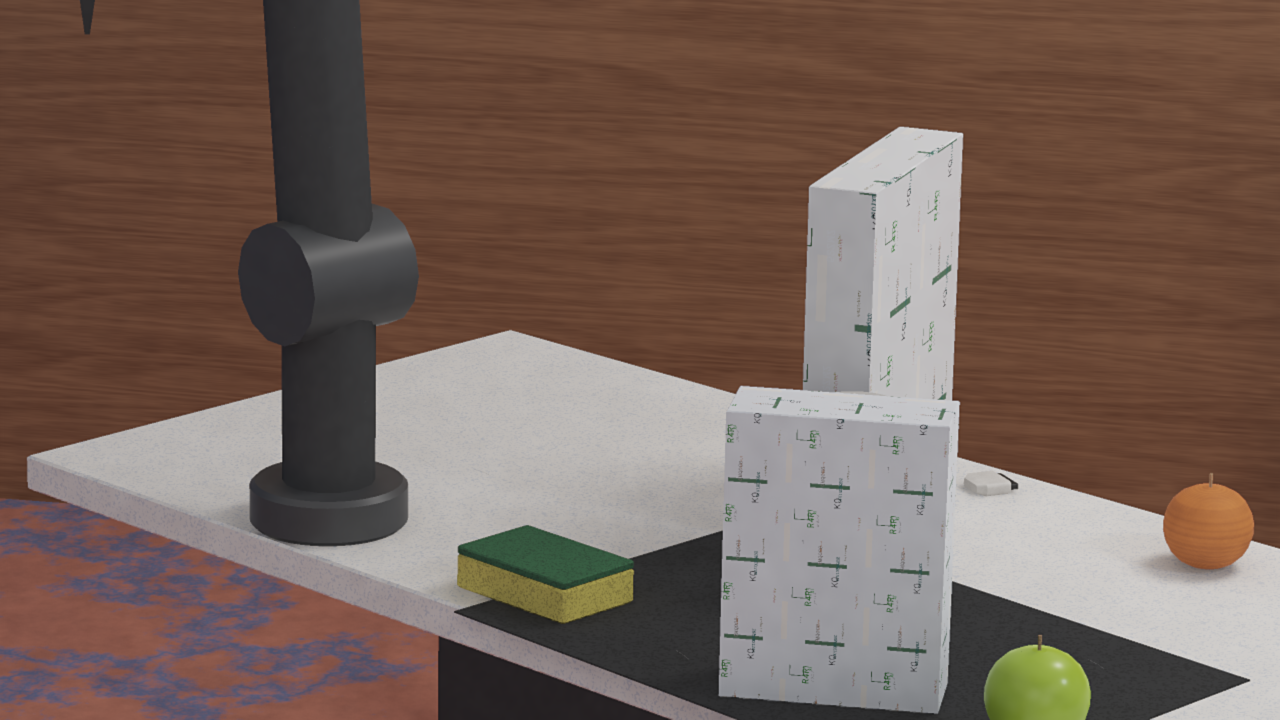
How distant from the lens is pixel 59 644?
5.361m

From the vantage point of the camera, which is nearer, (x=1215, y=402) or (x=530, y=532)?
(x=530, y=532)

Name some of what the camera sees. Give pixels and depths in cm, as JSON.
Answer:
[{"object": "plug", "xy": [989, 483], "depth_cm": 322.9}, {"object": "box", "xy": [838, 548], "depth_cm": 274.9}]

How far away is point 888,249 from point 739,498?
0.360 meters

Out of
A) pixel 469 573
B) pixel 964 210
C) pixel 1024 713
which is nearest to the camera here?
pixel 1024 713

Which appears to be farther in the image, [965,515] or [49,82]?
[49,82]

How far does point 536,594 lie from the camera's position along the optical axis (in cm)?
293.6

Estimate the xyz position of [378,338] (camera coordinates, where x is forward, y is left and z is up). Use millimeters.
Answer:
(5768, 365, 30)

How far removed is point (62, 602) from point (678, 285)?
0.941 m

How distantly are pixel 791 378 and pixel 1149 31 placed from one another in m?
0.690

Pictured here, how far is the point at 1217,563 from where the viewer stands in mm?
3051

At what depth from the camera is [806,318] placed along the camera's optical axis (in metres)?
3.046

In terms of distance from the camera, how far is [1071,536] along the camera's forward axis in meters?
3.139

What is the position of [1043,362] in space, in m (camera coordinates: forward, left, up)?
(5.610, -0.548, -0.003)

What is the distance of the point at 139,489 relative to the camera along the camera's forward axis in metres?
3.206

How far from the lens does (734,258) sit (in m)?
5.646

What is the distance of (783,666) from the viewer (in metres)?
2.779

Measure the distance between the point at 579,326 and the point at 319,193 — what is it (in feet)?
8.801
